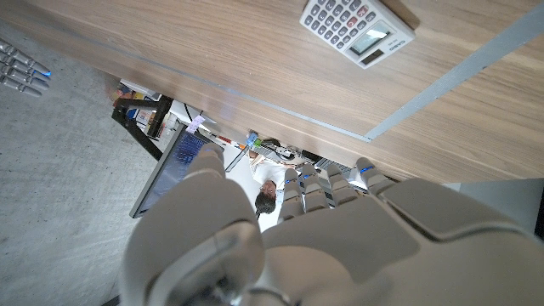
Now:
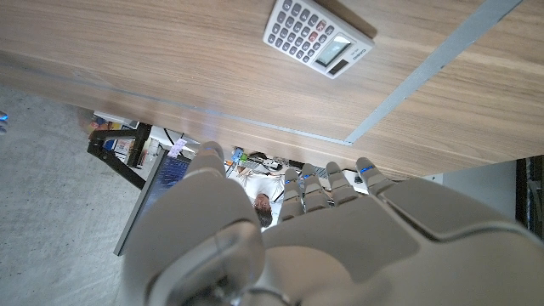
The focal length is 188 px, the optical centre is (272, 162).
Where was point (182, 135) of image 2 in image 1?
[201, 112]
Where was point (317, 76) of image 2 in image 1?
[348, 64]
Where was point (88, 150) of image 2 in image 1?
[113, 116]
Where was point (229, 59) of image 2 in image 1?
[262, 38]
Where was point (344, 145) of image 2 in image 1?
[363, 141]
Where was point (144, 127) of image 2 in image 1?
[166, 101]
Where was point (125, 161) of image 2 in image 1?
[145, 131]
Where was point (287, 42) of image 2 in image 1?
[324, 25]
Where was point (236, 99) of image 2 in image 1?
[261, 81]
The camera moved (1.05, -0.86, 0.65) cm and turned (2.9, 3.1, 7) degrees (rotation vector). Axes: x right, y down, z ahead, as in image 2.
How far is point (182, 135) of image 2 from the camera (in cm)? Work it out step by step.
Match in image 1: (201, 112)
Lens distortion: small
With the camera's turn undone = (201, 112) rotated by (-2.9, -3.1, -7) degrees = (185, 131)
Parallax in y = 131 - 135 = -4 px, too small to triangulate
Estimated depth ≈ 78.5 cm
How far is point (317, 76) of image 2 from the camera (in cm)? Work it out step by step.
Match in image 1: (348, 64)
Lens distortion: small, but non-square pixels can throw off triangulation
Estimated depth ≈ 21.9 cm
